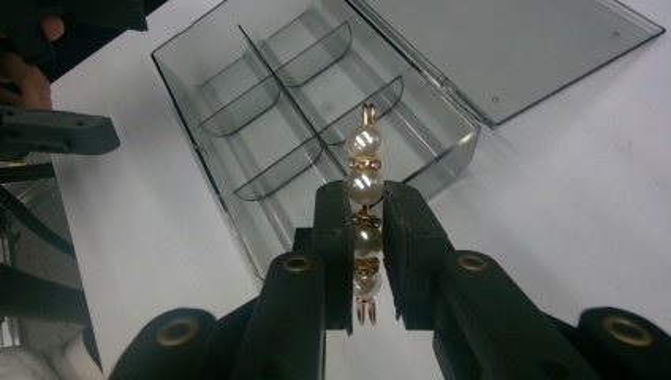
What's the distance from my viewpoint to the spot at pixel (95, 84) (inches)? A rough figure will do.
Estimated at 12 in.
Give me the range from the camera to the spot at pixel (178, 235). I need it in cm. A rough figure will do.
Looks like 23 cm.
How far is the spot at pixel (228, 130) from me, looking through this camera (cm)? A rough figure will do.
Somewhere near 24 cm.
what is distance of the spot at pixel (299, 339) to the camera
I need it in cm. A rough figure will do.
The camera is 5 cm from the spot at pixel (299, 339).
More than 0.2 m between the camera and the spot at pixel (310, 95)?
yes
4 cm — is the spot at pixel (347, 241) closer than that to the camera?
no
